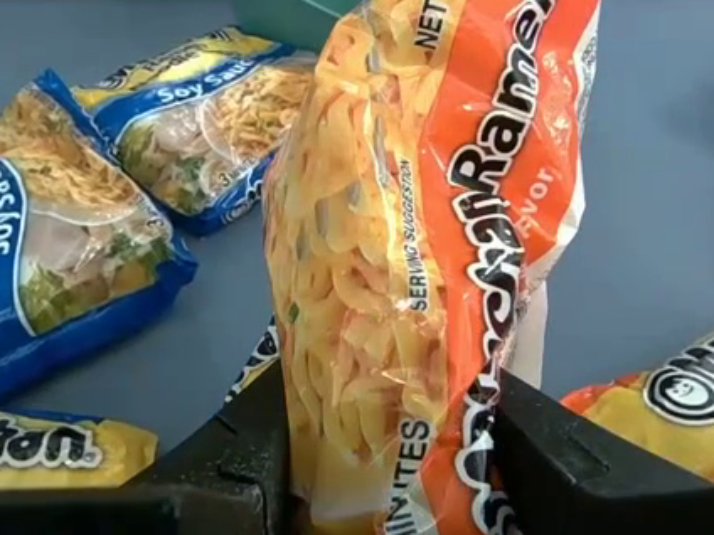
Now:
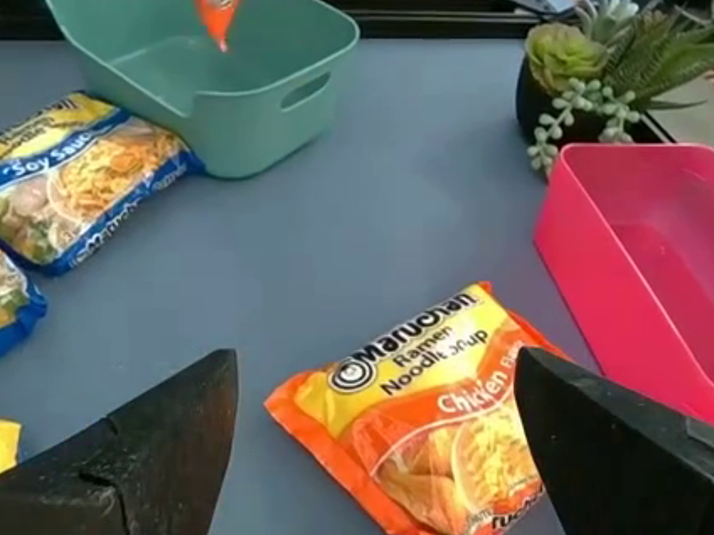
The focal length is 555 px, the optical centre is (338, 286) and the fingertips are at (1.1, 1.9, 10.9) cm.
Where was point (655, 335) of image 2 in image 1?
out of view
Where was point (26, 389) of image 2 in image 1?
[164, 385]
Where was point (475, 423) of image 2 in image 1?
out of view
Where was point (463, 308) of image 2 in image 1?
out of view
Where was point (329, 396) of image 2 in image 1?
[655, 426]
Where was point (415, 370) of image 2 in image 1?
out of view
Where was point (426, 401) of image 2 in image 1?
out of view
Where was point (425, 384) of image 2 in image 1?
out of view
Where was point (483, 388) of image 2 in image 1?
out of view
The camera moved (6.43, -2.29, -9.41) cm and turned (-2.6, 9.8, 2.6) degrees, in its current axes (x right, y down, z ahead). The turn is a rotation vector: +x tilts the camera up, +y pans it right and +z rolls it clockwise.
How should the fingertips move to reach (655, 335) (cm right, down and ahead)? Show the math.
Match in image 1: out of view, so can't triangulate
Depth by eye ~ 27.0 cm
Right of the camera ~ 15.6 cm
Down from the camera ~ 2.4 cm
Offset = (right, down, depth) - fingertips = (15.6, 2.4, 27.0) - (1.1, 1.9, 10.9) = (14.5, 0.5, 16.1) cm
Would the fingertips close on that exact spot? no
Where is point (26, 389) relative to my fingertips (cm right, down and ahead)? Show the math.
Match in image 1: (164, 385)
Lens distortion: small, but the parallax is too slight for a reliable depth
Depth by eye ~ 26.9 cm
Right of the camera ~ -15.3 cm
Down from the camera ~ 5.1 cm
Offset = (right, down, depth) - fingertips = (-15.3, 5.1, 26.9) - (1.1, 1.9, 10.9) = (-16.4, 3.2, 16.0) cm
Would the fingertips close on that exact spot? no
